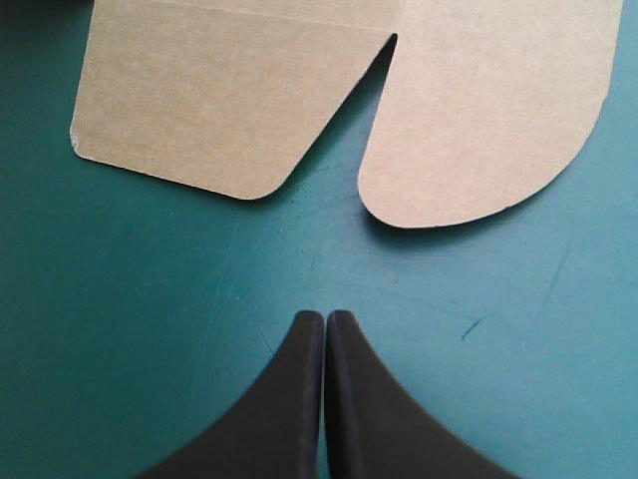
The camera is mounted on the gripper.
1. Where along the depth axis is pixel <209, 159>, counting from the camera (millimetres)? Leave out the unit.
239
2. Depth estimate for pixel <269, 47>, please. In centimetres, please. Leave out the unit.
25.5
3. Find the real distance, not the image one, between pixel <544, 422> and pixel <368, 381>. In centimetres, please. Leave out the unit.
12.6
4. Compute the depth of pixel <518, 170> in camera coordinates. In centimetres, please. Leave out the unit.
20.5
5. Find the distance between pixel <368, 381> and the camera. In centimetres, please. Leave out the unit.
8.6
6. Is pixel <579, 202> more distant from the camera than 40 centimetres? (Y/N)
N
